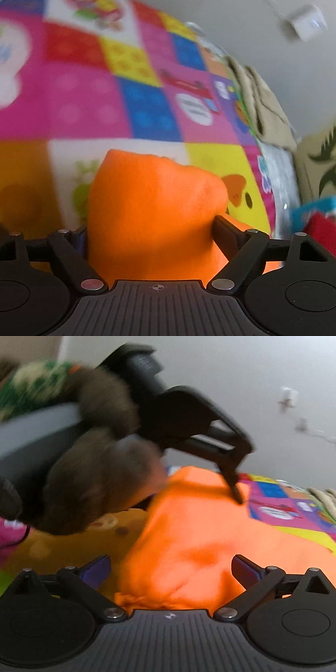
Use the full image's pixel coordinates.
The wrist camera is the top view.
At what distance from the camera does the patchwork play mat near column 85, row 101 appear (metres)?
approx. 0.211 m

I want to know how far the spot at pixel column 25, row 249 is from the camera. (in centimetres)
approx. 7.2 cm

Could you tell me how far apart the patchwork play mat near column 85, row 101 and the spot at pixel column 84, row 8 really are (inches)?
approx. 7.9 in

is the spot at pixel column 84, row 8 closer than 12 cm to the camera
no

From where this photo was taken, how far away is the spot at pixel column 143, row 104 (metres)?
approx. 0.273 m

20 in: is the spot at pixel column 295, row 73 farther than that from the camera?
yes

